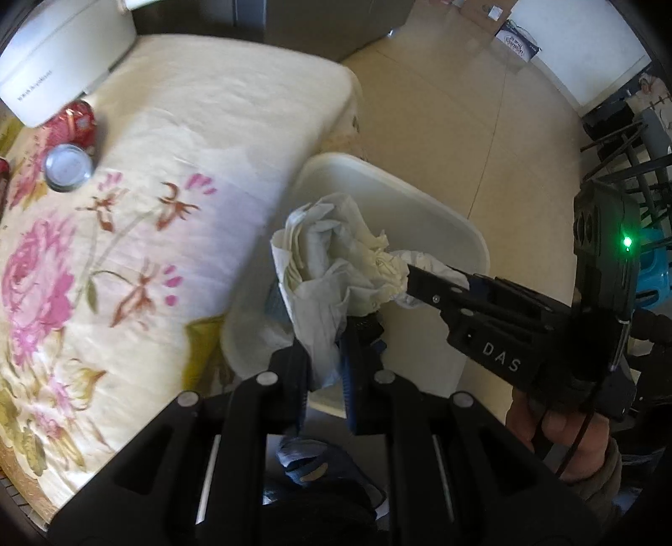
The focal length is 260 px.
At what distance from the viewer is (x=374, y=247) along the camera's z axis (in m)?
0.142

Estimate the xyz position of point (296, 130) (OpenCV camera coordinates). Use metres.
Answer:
(-0.023, -0.106, 0.180)

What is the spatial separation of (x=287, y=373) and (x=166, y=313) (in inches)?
4.09

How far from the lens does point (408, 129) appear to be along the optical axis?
1.919 ft

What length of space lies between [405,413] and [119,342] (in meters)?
0.176

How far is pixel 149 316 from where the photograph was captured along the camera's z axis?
0.136 m

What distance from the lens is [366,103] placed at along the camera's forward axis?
576 mm

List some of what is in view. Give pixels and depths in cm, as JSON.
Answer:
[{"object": "floral-clothed worktop", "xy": [177, 139], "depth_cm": 16.3}]

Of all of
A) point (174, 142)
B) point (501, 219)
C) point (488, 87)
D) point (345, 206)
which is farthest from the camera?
point (488, 87)

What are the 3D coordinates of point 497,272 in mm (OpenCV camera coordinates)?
(450, 16, 565)

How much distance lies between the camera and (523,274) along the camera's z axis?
0.585m

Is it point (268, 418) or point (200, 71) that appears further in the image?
point (200, 71)

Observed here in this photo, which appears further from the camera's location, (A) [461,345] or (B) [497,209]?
(B) [497,209]

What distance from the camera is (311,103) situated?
0.615 feet

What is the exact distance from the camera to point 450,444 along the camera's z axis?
0.054 meters

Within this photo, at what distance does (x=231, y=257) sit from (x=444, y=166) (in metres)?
0.621

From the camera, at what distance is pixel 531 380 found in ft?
0.282

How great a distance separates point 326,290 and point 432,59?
1.105 metres
